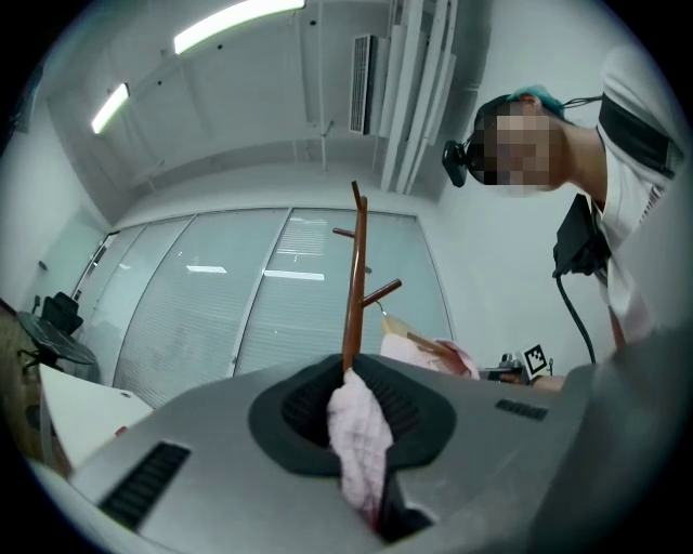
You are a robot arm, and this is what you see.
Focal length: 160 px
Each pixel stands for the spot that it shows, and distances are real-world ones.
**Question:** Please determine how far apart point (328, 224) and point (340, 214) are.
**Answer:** 14.3 cm

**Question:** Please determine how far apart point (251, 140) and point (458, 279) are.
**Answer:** 253.3 cm

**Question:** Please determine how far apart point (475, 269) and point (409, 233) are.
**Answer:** 52.4 cm

